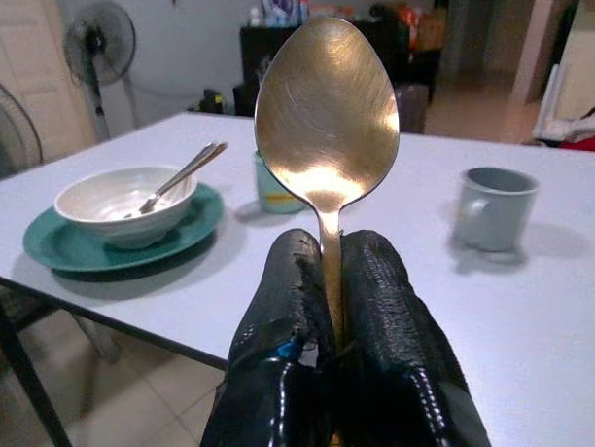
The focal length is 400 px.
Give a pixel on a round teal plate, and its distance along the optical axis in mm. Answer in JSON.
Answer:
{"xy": [54, 247], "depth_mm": 461}

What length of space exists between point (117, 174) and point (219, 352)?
297 millimetres

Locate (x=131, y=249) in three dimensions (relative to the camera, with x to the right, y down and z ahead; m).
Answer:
(-0.195, 0.031, 0.463)

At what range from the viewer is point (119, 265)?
40.6 centimetres

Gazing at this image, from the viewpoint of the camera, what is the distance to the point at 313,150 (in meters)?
0.12

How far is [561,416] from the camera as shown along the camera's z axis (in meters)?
0.28

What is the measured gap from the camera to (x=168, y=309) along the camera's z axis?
0.39 meters

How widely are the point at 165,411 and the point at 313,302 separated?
1119 mm

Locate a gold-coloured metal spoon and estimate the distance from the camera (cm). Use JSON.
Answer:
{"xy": [326, 124], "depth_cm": 12.0}

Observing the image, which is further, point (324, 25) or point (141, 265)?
point (141, 265)

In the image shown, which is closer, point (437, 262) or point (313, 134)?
point (313, 134)

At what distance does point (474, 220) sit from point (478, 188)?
0.04 metres

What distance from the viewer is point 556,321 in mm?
363

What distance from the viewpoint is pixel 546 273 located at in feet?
1.38

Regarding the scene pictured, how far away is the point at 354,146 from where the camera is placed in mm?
119

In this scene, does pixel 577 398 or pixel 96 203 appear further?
pixel 96 203

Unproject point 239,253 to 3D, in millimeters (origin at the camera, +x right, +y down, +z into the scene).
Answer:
(-68, 35, 463)

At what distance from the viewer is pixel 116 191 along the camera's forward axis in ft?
1.66

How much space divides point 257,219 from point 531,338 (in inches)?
13.26
